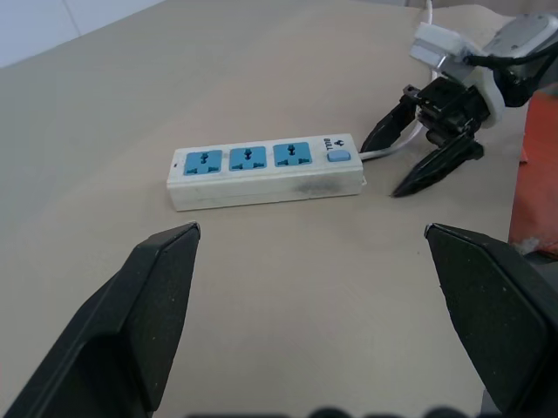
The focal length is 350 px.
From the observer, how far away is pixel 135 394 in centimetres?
6.7

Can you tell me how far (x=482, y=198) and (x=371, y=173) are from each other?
0.101 m

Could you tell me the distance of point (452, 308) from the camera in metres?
0.089

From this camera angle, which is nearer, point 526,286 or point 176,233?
point 526,286

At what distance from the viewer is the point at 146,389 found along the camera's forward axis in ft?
0.217

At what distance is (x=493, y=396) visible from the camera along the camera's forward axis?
7.1 cm

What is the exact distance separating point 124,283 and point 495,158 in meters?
0.382

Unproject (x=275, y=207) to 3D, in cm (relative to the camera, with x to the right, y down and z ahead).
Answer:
(-0.3, -0.3, 31.5)

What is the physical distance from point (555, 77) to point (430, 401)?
10.85 inches

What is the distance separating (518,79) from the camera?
27.3cm

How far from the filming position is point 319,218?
0.992 ft

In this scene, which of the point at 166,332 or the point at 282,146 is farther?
the point at 282,146

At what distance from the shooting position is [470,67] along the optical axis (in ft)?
0.884

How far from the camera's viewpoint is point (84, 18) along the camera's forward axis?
65.2 centimetres

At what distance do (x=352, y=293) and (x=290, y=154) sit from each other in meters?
0.135

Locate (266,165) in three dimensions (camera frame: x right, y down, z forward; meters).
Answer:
(-0.011, -0.040, 0.303)

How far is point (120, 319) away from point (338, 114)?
15.32 inches

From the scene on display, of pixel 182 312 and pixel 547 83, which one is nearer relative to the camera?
pixel 182 312

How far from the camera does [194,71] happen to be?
519 millimetres

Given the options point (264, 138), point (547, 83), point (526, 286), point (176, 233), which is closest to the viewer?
point (526, 286)

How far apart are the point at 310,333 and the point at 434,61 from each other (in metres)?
0.222

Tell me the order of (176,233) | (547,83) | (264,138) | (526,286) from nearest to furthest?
1. (526,286)
2. (176,233)
3. (547,83)
4. (264,138)

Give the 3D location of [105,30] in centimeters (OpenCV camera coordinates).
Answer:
(-35.1, -36.4, 68.2)
